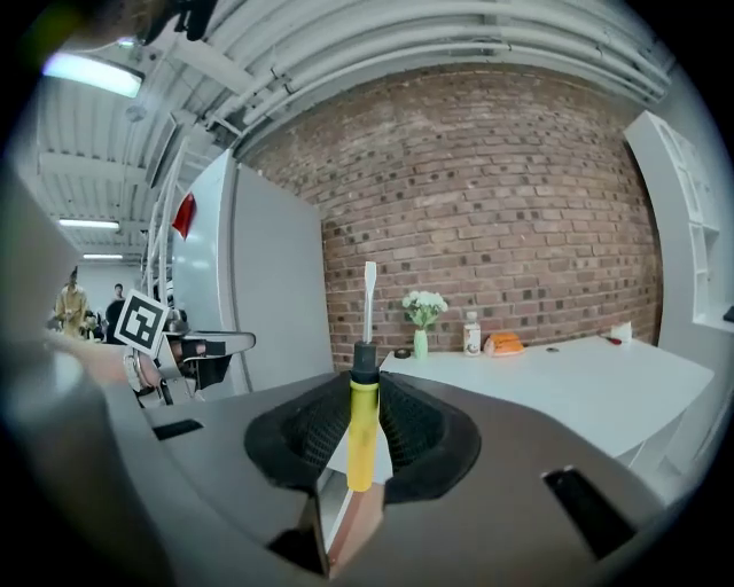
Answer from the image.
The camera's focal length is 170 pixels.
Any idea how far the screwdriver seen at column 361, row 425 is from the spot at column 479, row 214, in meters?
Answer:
About 0.871 metres, straight-line.
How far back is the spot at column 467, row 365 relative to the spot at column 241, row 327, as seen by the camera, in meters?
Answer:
0.155 metres.
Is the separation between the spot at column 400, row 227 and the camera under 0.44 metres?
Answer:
No.
